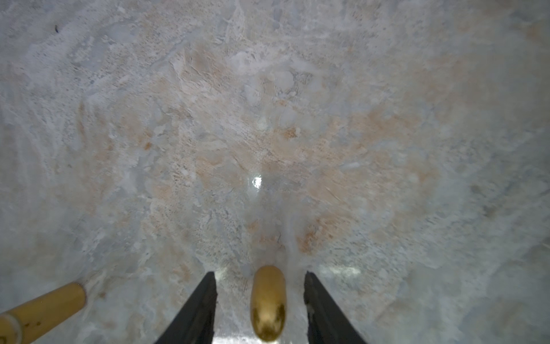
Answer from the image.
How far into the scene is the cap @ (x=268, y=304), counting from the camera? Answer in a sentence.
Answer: Along the camera's viewing axis, the cap @ (x=268, y=304) is 8.5 centimetres out.
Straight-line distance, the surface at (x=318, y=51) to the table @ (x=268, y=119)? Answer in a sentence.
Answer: The distance separating the surface at (x=318, y=51) and the table @ (x=268, y=119) is roughly 5.3 centimetres.
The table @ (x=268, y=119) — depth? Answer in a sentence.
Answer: The distance from the camera to the table @ (x=268, y=119) is 12.5 centimetres.
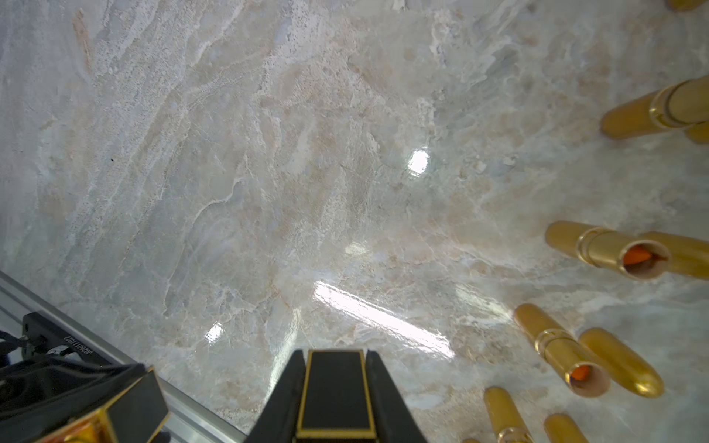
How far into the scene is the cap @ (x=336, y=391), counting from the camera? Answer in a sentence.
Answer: Along the camera's viewing axis, the cap @ (x=336, y=391) is 7.2 centimetres out.
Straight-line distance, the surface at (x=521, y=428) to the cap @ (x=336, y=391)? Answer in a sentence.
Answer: The distance separating the surface at (x=521, y=428) and the cap @ (x=336, y=391) is roughly 15.3 centimetres.
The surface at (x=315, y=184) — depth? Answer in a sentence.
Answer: The distance from the camera to the surface at (x=315, y=184) is 20.1 centimetres.
